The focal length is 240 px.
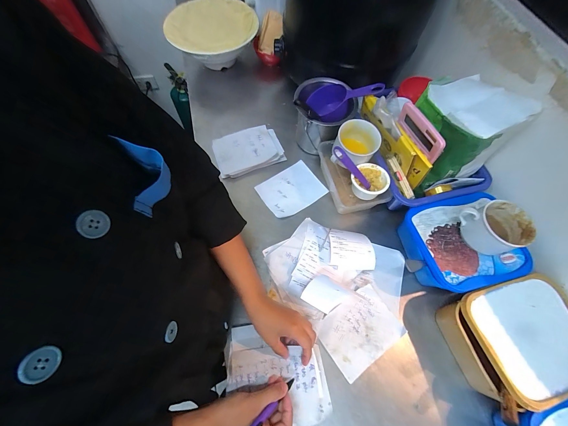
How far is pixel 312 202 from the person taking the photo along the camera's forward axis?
548mm

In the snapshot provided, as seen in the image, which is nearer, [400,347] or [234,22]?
[400,347]

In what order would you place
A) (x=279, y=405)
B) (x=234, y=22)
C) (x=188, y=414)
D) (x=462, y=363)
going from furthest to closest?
1. (x=234, y=22)
2. (x=462, y=363)
3. (x=279, y=405)
4. (x=188, y=414)

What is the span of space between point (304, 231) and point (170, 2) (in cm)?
110.8

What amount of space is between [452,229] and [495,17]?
0.397m

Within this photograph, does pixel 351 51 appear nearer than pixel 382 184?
No

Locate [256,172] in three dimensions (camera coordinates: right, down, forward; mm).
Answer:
(-64, -95, 569)

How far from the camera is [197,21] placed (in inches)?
24.84

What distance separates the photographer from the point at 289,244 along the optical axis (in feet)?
1.514

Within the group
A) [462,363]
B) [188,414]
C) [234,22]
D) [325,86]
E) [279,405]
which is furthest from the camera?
[234,22]

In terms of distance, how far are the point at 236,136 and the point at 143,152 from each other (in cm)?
40.5

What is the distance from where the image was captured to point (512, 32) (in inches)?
16.26

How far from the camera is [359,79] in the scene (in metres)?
0.565

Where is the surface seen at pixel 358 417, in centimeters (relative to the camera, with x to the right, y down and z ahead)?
(12.2, 33.3, 39.5)

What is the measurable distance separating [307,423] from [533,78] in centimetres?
67.5

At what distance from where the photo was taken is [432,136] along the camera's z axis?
1.353 ft

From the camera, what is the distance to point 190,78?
2.342ft

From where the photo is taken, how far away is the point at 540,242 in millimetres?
442

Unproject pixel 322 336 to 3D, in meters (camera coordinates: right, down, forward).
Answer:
(0.070, 0.222, 0.434)

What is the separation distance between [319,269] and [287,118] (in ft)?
1.367

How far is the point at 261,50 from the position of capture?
0.684m

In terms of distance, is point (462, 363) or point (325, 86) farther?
point (325, 86)

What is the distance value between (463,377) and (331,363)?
23.5 cm
